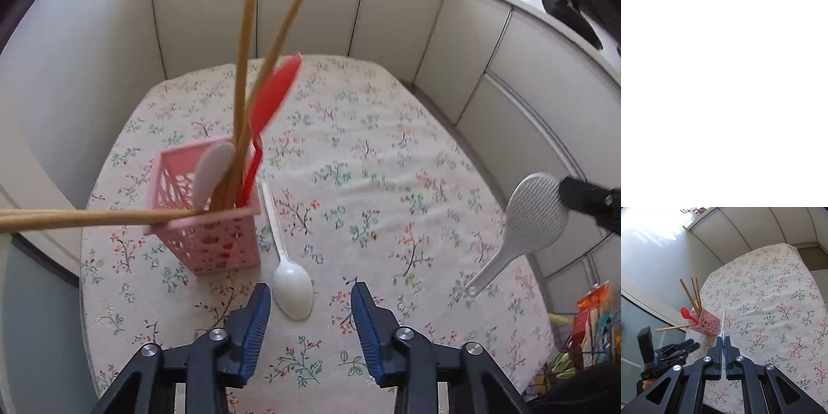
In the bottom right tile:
Q1. Please tell me the depth of the spot at (778, 242) as seen from the camera. A rough figure will do. Tell me briefly.
A1. Approximately 682 mm.

Q2. Tell me which of the spot at (677, 318) and the spot at (680, 355) sits nearer to the lens. Tell me briefly.
A2. Should be the spot at (680, 355).

Q3. Camera-to-spot at (772, 314) range? A rough figure will do. Tell me briefly.
A3. About 276 mm.

Q4. Of the two, the spot at (742, 378) and the spot at (790, 354), which is closest to the camera? Tell me briefly.
A4. That's the spot at (742, 378).

Q5. What's the length of the vector from the spot at (677, 318) to the spot at (790, 354)? A rough figure will do. Tell me briefly.
A5. That's roughly 517 mm.

Q6. Guess how far the spot at (687, 301) is from the lens. A rough figure will do. Tell me briefly.
A6. I'd estimate 687 mm.

Q7. Checking: how far is the spot at (772, 314) from the spot at (742, 378)? A rough figure will do. Tell me briefly.
A7. Best guess: 256 mm.

